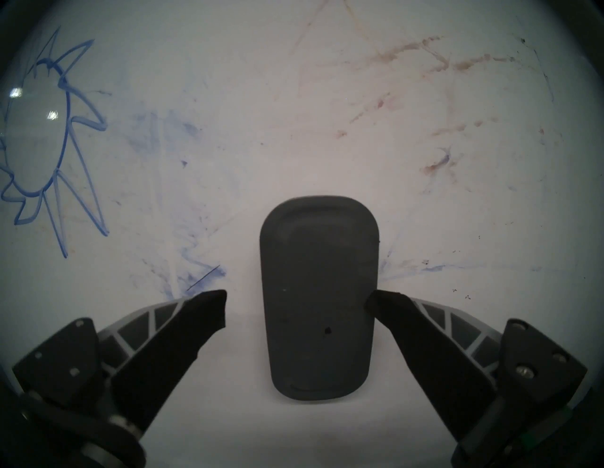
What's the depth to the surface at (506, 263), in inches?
~5.5in.
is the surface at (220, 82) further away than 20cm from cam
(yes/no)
No.
